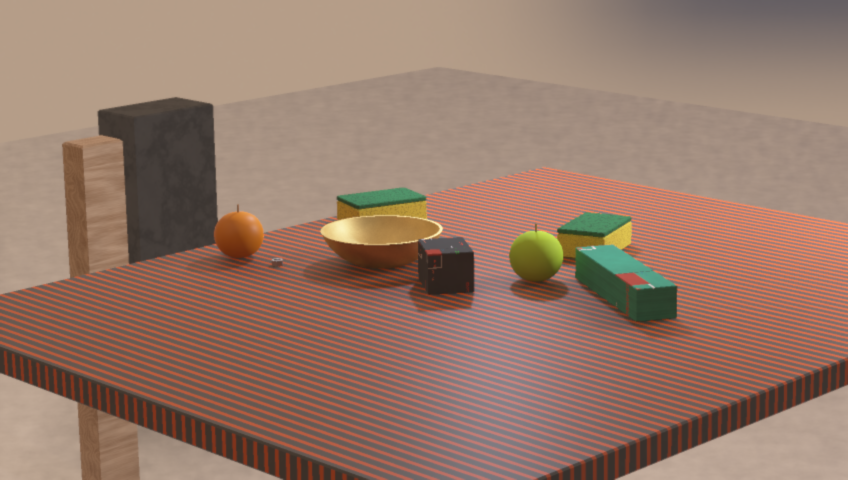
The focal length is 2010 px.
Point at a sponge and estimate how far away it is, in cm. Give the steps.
Location: (382, 204)
Edge pixels: (337, 203), (426, 202)
Apparent size = √((426 − 337)² + (203 − 202)²) = 89 px
True size ≈ 11.5 cm
Depth = focal length × true size ÷ apparent size = 2010 × 11.5 ÷ 89 = 259.7 cm
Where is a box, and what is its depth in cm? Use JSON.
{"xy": [446, 265], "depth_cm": 225.6}
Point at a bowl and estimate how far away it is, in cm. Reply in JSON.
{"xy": [379, 232], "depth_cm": 245.9}
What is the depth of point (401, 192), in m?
2.623
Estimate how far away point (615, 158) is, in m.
6.857
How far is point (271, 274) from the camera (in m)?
2.357
